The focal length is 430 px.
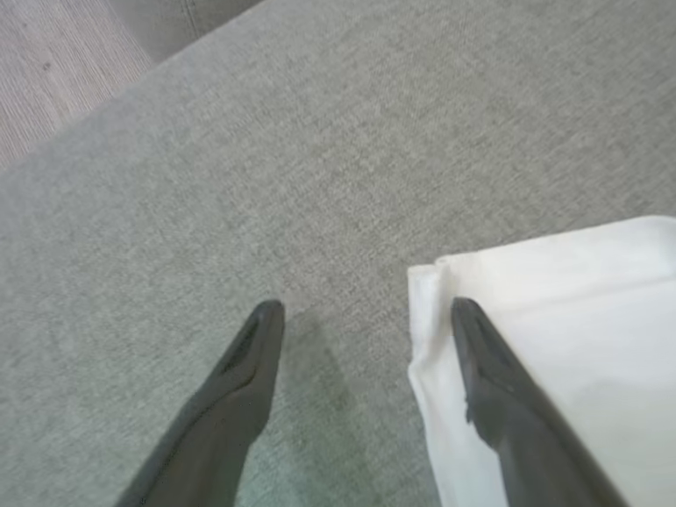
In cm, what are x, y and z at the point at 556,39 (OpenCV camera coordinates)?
(6.3, -6.2, 12.2)

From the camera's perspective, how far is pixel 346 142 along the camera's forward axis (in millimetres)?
124

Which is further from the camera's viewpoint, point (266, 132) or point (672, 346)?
point (266, 132)

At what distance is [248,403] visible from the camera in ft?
0.258

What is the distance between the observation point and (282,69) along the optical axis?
137 millimetres

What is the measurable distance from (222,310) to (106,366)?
0.034 m

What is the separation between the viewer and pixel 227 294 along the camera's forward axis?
0.116 metres

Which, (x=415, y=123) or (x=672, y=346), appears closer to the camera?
(x=672, y=346)

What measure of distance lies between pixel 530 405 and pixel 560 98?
8.9cm

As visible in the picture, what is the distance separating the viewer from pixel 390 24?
13.4cm

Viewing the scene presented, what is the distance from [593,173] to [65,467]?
15.8 cm

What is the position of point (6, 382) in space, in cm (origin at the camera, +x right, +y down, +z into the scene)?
(-9.2, 3.6, 11.9)

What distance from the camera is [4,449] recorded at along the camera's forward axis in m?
0.114

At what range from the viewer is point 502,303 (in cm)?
10.2

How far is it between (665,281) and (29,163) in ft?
0.633

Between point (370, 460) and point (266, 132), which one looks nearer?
point (370, 460)

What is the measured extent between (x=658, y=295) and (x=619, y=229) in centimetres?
1.8

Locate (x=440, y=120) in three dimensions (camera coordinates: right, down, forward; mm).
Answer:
(29, -37, 121)

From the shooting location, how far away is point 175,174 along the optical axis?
5.16 inches

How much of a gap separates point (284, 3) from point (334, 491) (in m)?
0.151

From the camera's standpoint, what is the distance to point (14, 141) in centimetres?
55.4
